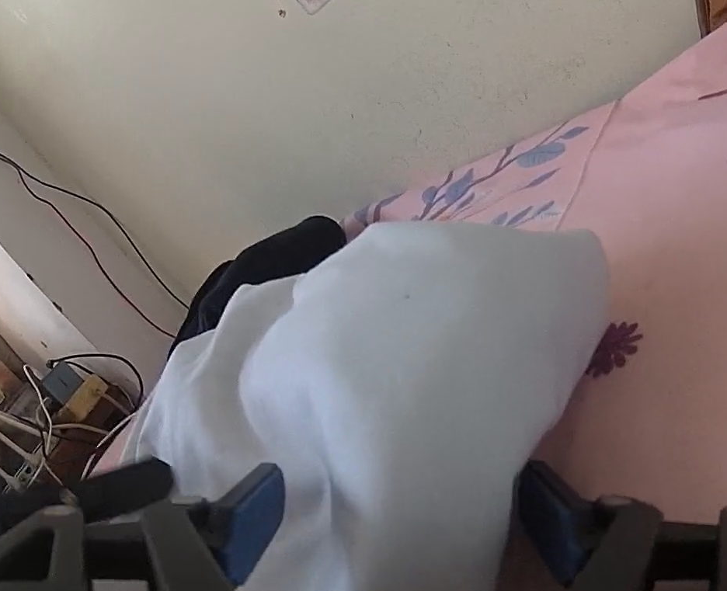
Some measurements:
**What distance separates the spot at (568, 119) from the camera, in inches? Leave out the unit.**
16.7

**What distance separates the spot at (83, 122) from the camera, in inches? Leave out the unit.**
27.3

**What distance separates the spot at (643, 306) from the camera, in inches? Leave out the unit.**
7.3

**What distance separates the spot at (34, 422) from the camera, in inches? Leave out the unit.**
30.7

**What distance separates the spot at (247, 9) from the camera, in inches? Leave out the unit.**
19.1

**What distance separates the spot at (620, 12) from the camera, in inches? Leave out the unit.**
13.6

